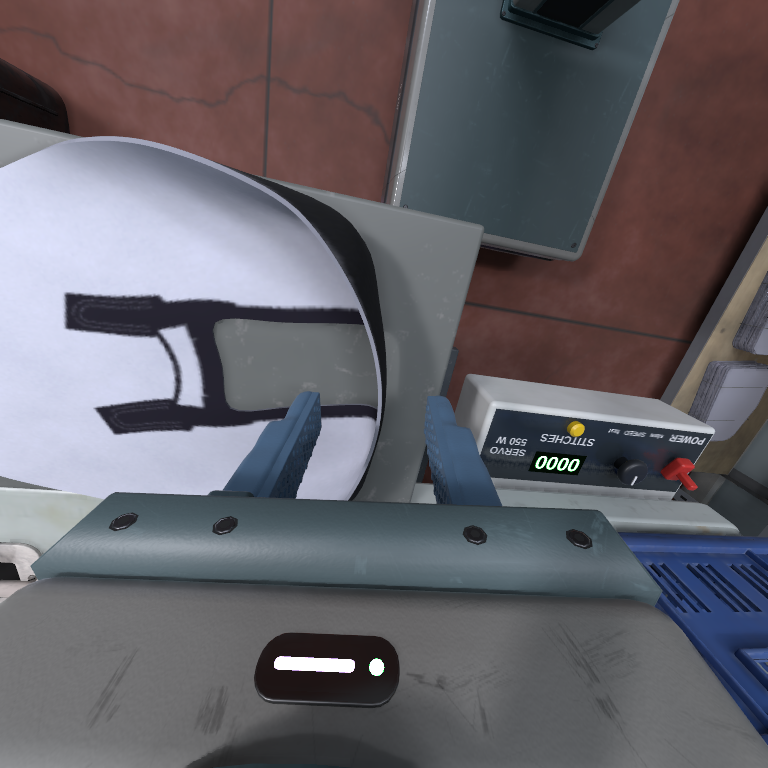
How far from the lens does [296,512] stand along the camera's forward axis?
71 millimetres

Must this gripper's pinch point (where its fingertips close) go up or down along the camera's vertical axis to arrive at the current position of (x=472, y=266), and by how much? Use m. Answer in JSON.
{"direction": "up", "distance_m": 0.086}

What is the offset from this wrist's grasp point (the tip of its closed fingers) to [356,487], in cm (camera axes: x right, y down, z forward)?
(-1.1, 4.6, 3.0)

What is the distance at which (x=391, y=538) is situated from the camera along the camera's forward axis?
6.6cm

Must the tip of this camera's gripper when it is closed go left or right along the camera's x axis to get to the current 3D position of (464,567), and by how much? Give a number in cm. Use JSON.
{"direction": "right", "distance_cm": 2.0}

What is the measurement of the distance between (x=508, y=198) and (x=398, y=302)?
0.598 m

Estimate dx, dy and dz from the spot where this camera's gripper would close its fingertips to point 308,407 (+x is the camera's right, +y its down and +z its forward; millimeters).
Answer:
(-27, -3, -19)

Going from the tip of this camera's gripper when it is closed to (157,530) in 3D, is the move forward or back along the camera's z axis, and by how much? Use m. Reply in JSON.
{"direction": "back", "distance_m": 0.097}

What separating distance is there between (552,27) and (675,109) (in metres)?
0.557

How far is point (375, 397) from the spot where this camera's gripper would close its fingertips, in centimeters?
7.0

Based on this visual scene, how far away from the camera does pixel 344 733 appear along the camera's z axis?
0.128 feet

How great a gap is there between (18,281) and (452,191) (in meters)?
0.649

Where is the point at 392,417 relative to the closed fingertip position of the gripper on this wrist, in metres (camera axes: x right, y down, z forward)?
(0.011, 0.011, 0.078)

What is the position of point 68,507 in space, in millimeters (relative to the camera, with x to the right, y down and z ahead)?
(-228, 89, 241)

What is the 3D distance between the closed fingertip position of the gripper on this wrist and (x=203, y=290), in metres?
0.122

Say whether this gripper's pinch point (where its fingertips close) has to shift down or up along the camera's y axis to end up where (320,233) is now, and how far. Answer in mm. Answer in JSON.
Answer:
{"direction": "up", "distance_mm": 76}

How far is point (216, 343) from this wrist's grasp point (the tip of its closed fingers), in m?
0.114

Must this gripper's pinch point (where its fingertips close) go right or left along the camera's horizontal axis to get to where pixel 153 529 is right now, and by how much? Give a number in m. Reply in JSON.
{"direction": "left", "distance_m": 0.040}

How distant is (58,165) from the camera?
6.11 inches

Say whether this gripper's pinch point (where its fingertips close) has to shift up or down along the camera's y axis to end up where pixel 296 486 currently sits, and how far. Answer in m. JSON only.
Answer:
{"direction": "down", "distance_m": 0.024}
